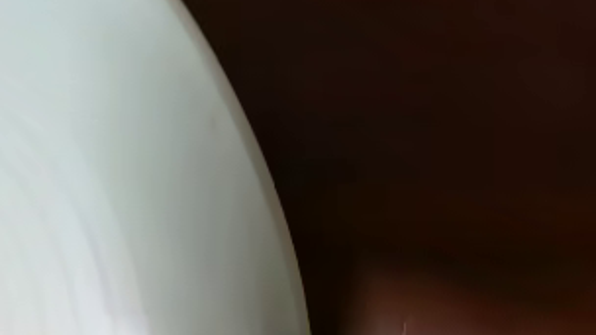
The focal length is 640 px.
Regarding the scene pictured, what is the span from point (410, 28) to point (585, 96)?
0.110 ft

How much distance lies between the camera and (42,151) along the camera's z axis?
117 mm

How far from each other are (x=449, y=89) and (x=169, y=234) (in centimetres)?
5.8

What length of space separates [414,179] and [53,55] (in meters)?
0.069

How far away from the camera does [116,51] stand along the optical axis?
0.367ft

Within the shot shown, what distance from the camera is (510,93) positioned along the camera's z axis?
0.115 m

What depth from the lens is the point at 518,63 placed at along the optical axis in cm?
11.4

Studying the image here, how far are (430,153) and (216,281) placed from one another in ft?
0.149

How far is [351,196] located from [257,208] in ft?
0.063

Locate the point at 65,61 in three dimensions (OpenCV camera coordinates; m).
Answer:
(-0.041, -0.019, 0.113)

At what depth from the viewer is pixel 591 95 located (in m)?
0.113

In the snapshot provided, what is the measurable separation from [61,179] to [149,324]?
0.031m

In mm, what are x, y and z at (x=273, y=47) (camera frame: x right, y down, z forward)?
(-5, -23, 121)

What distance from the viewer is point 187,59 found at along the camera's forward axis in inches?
4.42

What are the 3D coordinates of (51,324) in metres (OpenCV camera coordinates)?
(-0.047, 0.030, 0.122)

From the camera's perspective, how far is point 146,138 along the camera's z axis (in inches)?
4.47

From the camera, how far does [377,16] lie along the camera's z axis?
0.385 feet

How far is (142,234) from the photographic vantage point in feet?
0.381
